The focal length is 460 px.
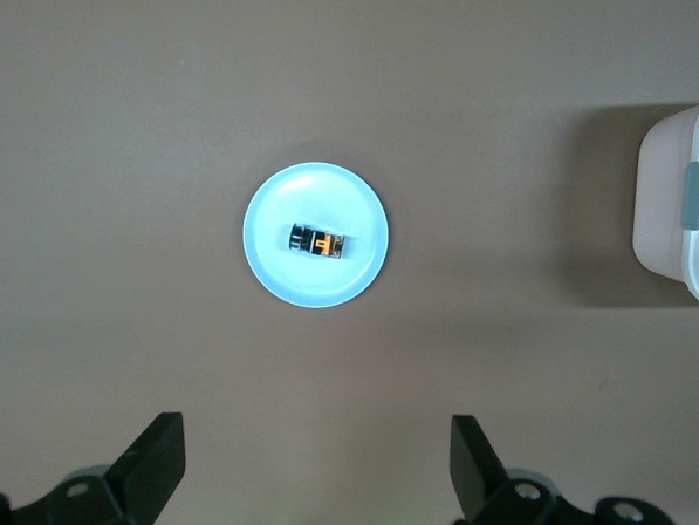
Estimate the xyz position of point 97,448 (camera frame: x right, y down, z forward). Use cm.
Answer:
(-36.8, 27.1, 65.1)

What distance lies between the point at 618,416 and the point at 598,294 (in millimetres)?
177

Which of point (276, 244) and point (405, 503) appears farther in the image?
point (405, 503)

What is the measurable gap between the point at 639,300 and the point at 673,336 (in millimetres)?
70

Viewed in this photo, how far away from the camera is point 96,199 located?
599mm

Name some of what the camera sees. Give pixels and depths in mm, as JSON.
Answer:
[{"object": "orange switch", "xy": [316, 241], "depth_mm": 562}, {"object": "blue plate", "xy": [289, 281], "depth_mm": 605}]

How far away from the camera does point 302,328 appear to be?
617mm

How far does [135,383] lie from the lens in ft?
2.082

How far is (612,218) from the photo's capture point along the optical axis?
585 millimetres

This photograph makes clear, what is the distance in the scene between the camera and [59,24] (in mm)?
569

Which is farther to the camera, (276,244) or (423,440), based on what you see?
(423,440)

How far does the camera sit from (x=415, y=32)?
0.560 m

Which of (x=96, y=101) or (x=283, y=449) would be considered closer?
(x=96, y=101)

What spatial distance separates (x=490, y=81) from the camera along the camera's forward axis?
566mm

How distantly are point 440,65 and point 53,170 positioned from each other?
522mm

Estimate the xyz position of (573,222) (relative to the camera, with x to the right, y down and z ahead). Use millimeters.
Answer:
(289, -52, 588)

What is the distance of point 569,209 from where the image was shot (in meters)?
0.585

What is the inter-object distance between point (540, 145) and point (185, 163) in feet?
1.495
